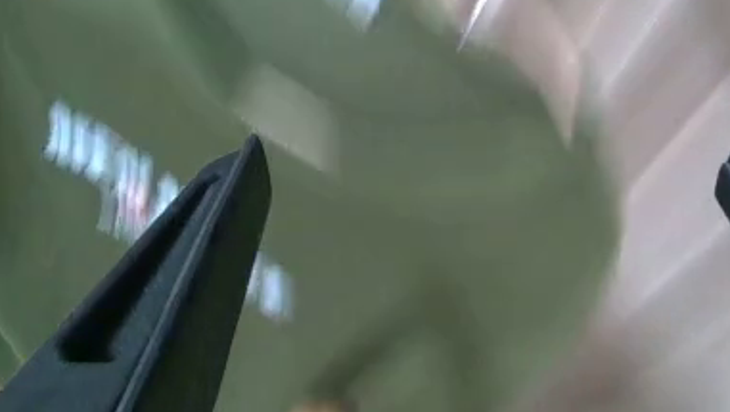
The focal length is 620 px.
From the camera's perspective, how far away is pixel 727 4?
0.534m

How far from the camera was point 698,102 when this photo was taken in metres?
0.597

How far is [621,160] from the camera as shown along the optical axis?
2.284 ft

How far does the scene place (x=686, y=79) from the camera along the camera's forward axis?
594mm

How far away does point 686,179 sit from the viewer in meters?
0.648

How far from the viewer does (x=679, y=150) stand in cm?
63.9

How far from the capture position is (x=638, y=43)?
0.609m

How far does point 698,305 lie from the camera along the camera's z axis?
0.723 metres
